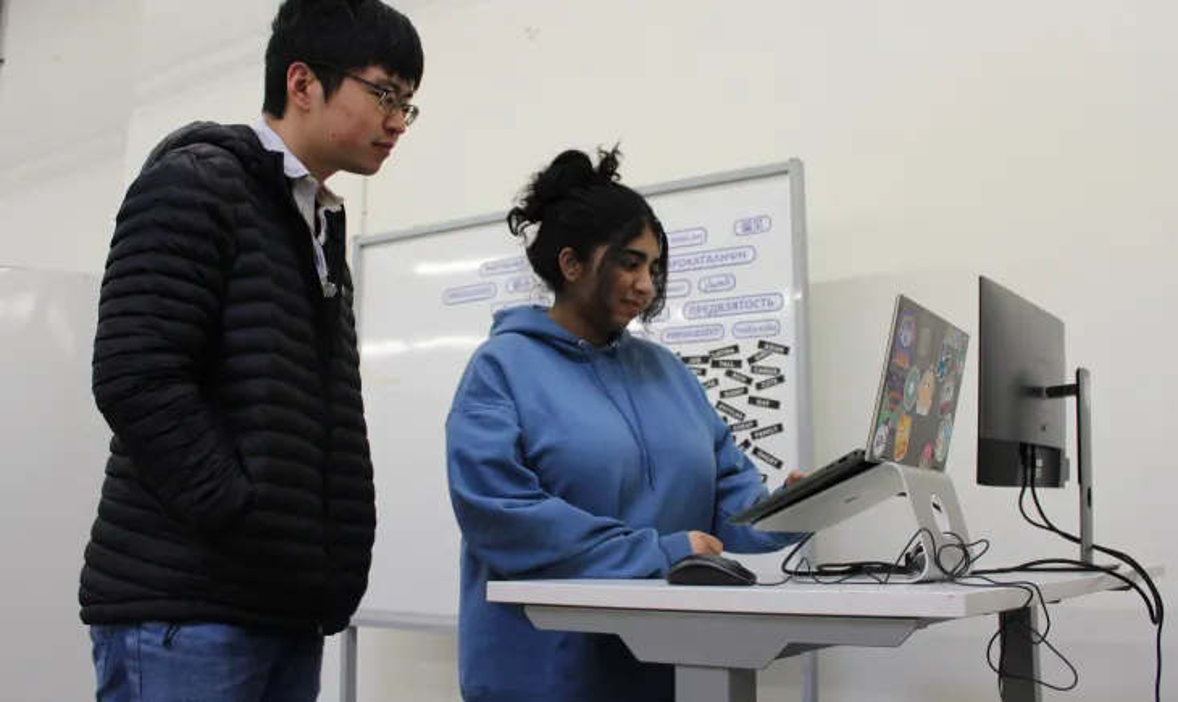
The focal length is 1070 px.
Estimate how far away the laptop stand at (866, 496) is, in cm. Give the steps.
Edges: (784, 509), (966, 569)
True size ≈ 23.1 cm
Size in pixels = √((966 − 784)² + (569 − 509)²) = 192 px
Depth = focal length × true size ÷ size in pixels = 1070 × 23.1 ÷ 192 = 128.7 cm
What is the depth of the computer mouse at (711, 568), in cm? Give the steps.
Edges: (665, 576), (756, 575)
True size ≈ 9.4 cm
Size in pixels = √((756 − 665)² + (576 − 575)²) = 91 px
Depth = focal length × true size ÷ size in pixels = 1070 × 9.4 ÷ 91 = 110.5 cm
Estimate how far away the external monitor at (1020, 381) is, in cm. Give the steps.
Edges: (1005, 287), (1004, 487)
True size ≈ 31.4 cm
Size in pixels = √((1005 − 1004)² + (487 − 287)²) = 200 px
Depth = focal length × true size ÷ size in pixels = 1070 × 31.4 ÷ 200 = 168.0 cm
